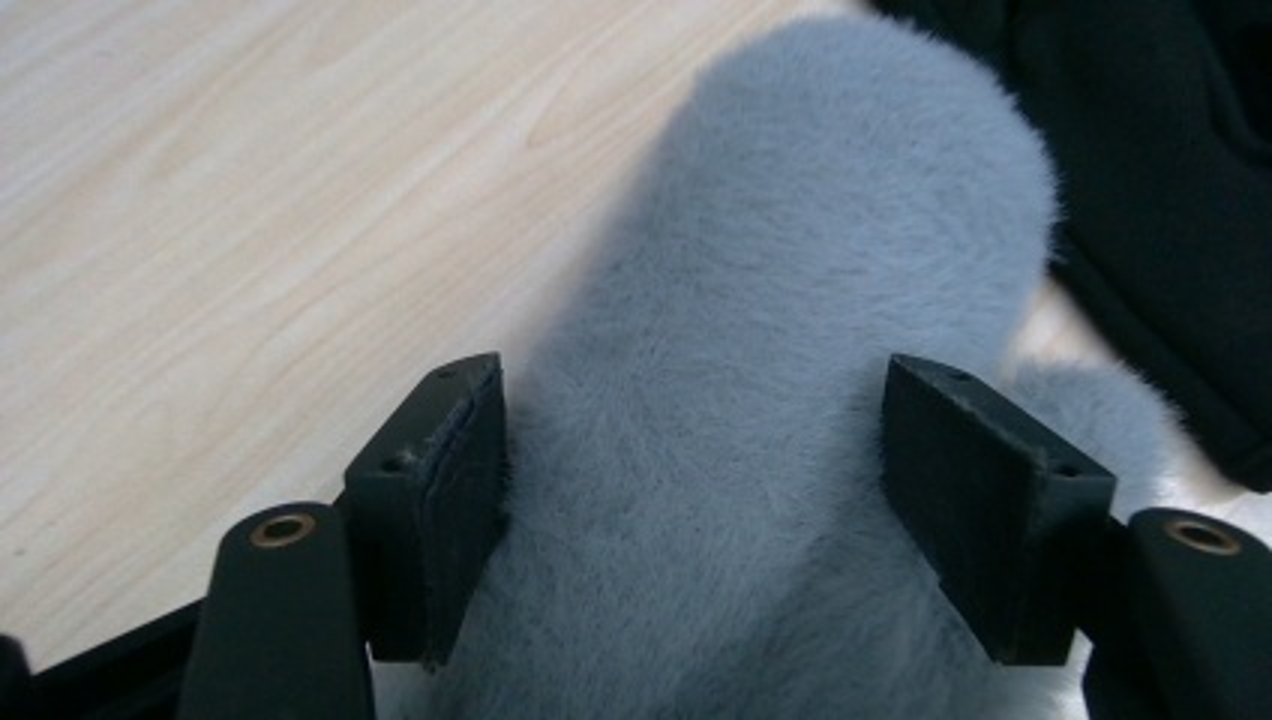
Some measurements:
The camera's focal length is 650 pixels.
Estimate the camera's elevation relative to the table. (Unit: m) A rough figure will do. About 0.13 m.
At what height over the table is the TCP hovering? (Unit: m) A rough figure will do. About 0.02 m.
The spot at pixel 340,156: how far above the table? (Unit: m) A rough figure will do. About 0.00 m.
